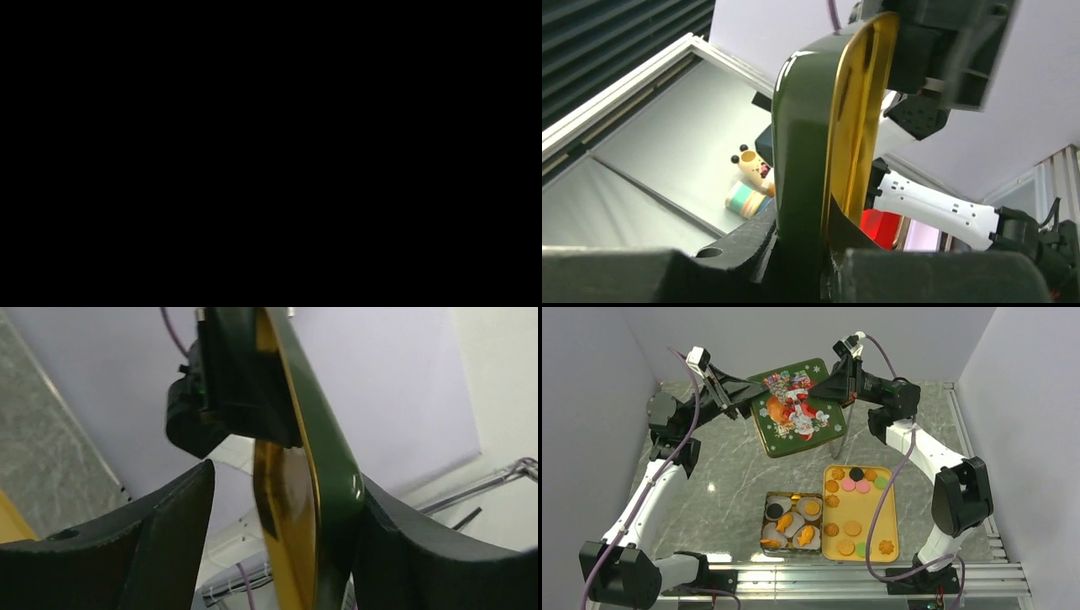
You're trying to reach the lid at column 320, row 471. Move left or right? Right.
